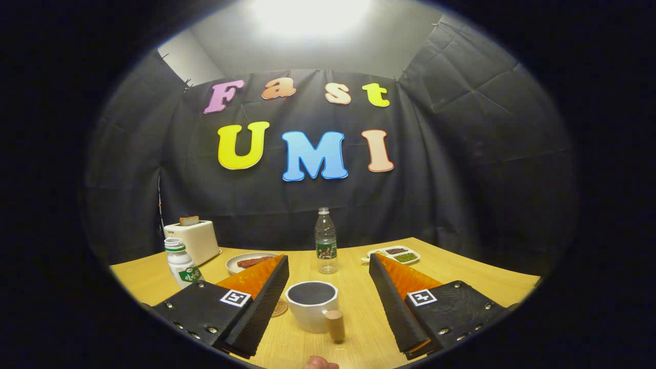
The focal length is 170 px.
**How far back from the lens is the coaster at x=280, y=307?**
Maybe 24.0cm.

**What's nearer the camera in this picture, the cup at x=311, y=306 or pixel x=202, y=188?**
The cup at x=311, y=306.

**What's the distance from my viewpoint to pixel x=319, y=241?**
I'd say 45.2cm.

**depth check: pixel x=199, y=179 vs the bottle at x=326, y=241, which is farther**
I think pixel x=199, y=179.

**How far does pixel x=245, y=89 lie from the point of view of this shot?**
Roughly 76.1cm.

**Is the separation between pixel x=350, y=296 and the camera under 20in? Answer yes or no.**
yes

